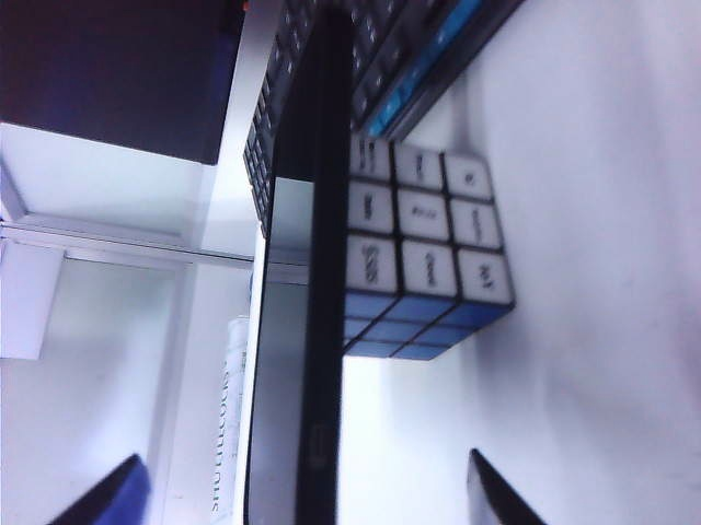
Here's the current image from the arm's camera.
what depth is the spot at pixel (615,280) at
12.3 centimetres
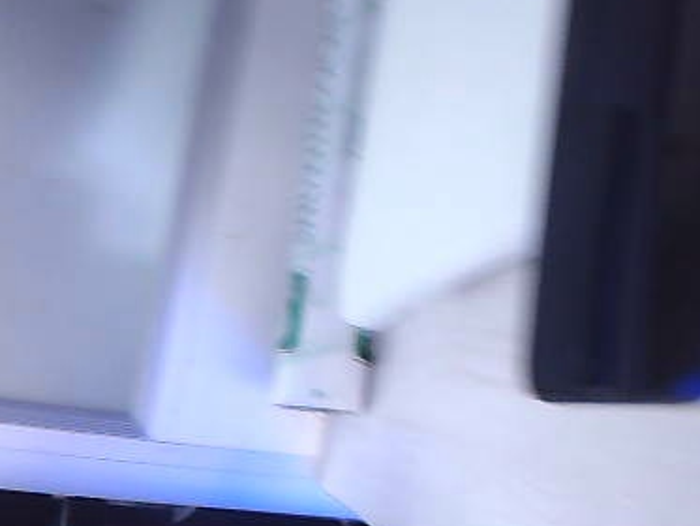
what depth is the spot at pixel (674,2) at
18.9 centimetres
